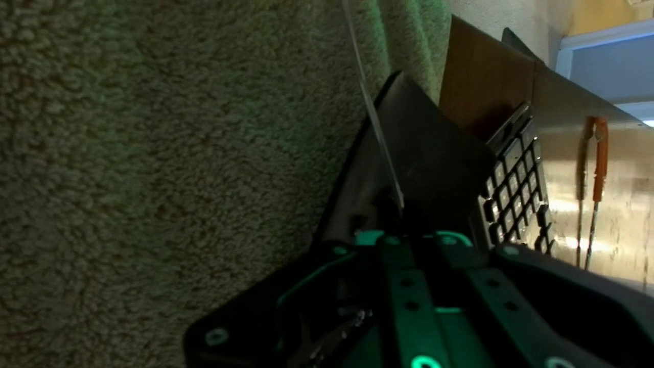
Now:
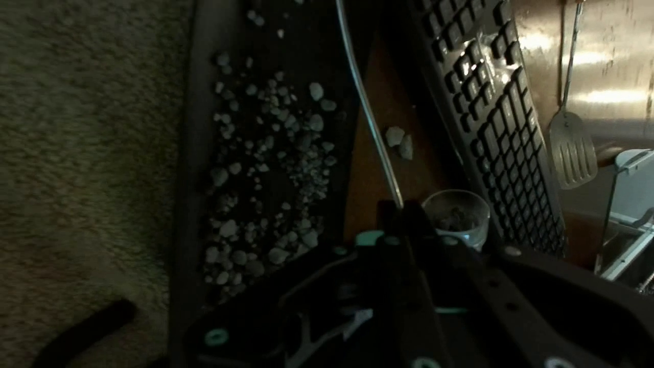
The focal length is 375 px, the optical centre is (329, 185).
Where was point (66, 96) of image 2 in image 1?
[176, 320]
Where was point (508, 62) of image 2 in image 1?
hidden
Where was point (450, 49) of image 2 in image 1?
hidden
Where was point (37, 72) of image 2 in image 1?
[157, 297]
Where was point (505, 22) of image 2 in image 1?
[546, 224]
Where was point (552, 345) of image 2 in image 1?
on the gripper
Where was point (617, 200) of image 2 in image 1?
out of view
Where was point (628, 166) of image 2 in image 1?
hidden
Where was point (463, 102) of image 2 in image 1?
hidden
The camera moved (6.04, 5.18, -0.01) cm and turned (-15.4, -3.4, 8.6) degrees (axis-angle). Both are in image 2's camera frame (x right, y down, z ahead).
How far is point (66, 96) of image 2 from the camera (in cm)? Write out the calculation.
Same point in image 1: (176, 320)
Lens distortion: small
Corrected for the turn = (176, 320) rotated by (15.4, 3.4, -8.6) degrees = (223, 230)
Disparity in x = 223 - 66 = 157 px
Pixels from centre = 223 - 329 = -106 px
Depth = (focal length * move right - pixels from centre * move ahead) / disparity = (375 * 6.04 - (-106) * (-0.01)) / 157 = (2265 - 1.06) / 157 = 2263.94 / 157 = 14.4 cm
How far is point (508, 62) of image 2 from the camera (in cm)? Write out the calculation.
Same point in image 1: hidden, so can't triangulate
Depth: about 32.6 cm
